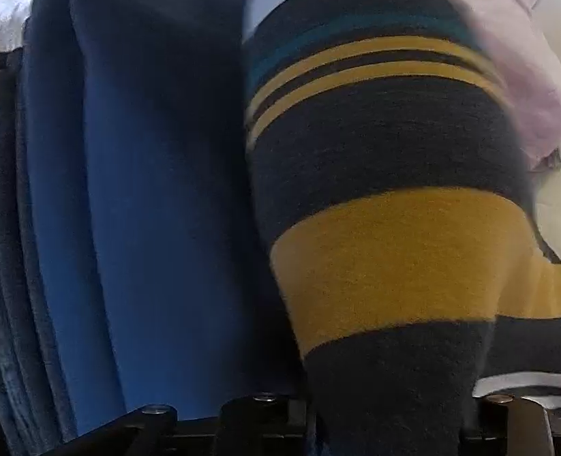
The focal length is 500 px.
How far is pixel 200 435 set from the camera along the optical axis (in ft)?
0.285

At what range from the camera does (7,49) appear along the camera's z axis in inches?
20.06

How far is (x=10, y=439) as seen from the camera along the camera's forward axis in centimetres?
28.7

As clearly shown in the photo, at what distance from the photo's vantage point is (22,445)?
0.946ft

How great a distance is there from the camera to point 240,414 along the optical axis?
0.090 m

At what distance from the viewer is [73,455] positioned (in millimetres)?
76
